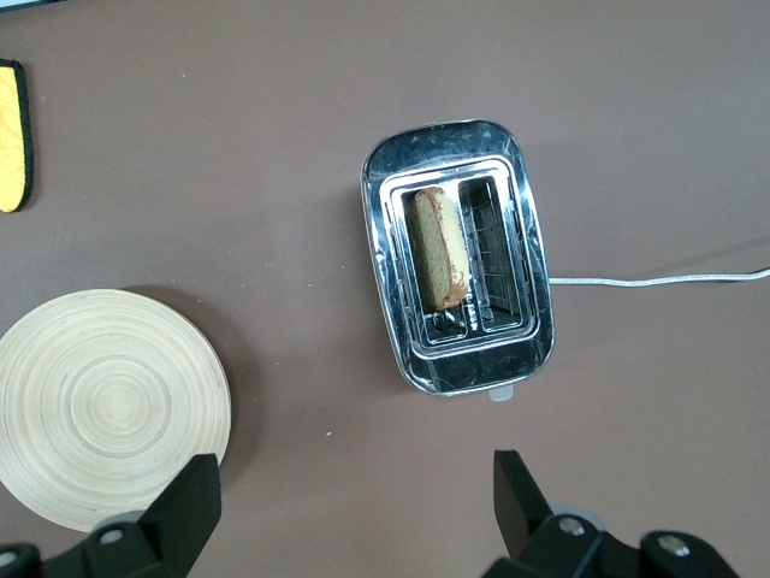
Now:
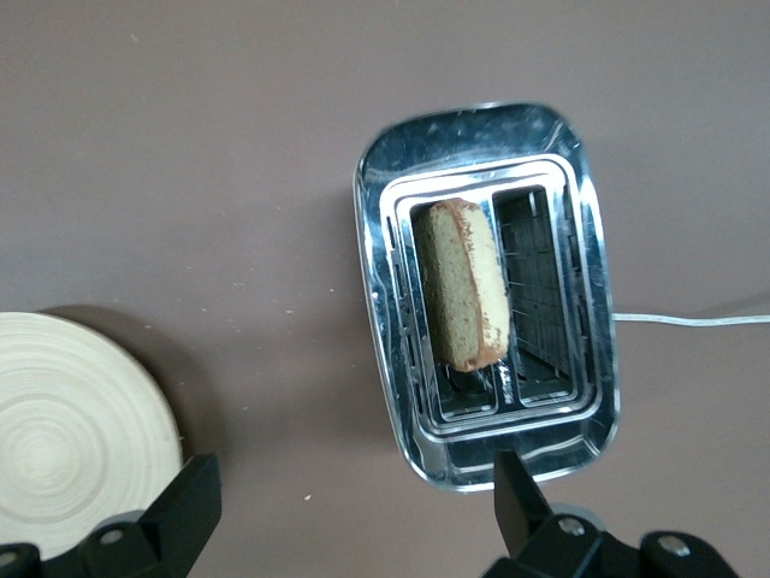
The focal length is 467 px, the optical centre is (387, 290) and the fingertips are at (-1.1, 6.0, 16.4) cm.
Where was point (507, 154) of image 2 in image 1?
[466, 156]
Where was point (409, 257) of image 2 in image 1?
[401, 229]
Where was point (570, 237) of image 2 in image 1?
[514, 212]
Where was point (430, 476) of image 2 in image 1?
[421, 383]
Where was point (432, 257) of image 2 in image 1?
[418, 230]
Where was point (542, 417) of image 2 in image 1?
[498, 339]
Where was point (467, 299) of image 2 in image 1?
[441, 254]
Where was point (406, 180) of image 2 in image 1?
[397, 176]
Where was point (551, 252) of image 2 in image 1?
[501, 223]
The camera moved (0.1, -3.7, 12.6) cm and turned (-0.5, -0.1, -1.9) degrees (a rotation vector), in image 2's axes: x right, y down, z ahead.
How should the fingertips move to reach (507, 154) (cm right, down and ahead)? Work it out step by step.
Same point in image 1: (466, 156)
Lens distortion: small
Corrected for the turn = (466, 156) rotated by (0.5, 0.1, 1.9) degrees = (472, 154)
Shift in x = 472 - 507 = -35 px
Pixels from centre = 472 - 387 = 85 px
Depth = (focal length · move right - pixels from centre · move ahead) / shift = (467 · 0.1 - 85 · 12.6) / (-35) = (46.7 - 1071) / (-35) = -1024.3 / (-35) = 29.3 cm
Right of the camera = (x - centre x) · depth / focal length = (507 - 387) · 29.3 / 467 = 7.5 cm
Down from the camera = (y - centre y) · depth / focal length = (154 - 290) · 29.3 / 467 = -8.5 cm
From the fingertips = (right, down, depth) - fingertips = (7.5, -8.5, 29.3) - (-1.1, 6.0, 16.4) = (8.6, -14.5, 12.9) cm
Between the fingers? no
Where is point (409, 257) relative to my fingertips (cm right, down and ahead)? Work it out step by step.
Same point in image 1: (401, 229)
Lens distortion: small
Corrected for the turn = (401, 229) rotated by (0.5, 0.1, 1.9) degrees = (404, 225)
Shift in y = 225 - 257 = -32 px
Pixels from centre = 225 - 290 = -65 px
Depth = (focal length · move down - pixels from centre · move ahead) / shift = (467 · (-3.7) - (-65) · 12.6) / (-32) = (-1727.9 - (-819)) / (-32) = -908.9 / (-32) = 28.4 cm
Right of the camera = (x - centre x) · depth / focal length = (409 - 387) · 28.4 / 467 = 1.3 cm
Down from the camera = (y - centre y) · depth / focal length = (257 - 290) · 28.4 / 467 = -2.0 cm
From the fingertips = (right, down, depth) - fingertips = (1.3, -2.0, 28.4) - (-1.1, 6.0, 16.4) = (2.4, -8.0, 12.0) cm
Between the fingers? no
